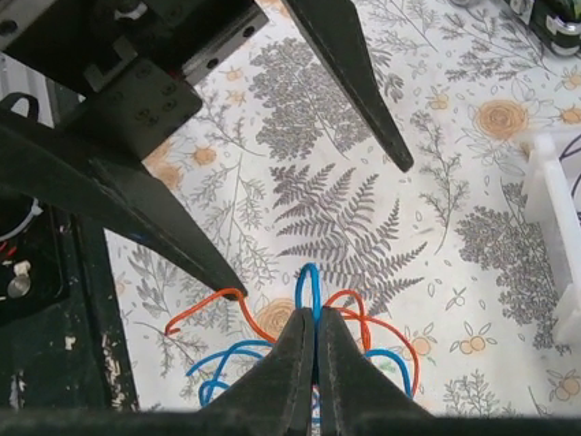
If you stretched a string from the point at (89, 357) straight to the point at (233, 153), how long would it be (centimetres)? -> 20.0 centimetres or so.
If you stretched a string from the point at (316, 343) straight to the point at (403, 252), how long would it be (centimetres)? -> 28.5 centimetres or so.
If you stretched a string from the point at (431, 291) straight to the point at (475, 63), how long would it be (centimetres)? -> 21.4 centimetres or so.
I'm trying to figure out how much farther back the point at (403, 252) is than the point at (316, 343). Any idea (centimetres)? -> Looks like 27.4 centimetres.
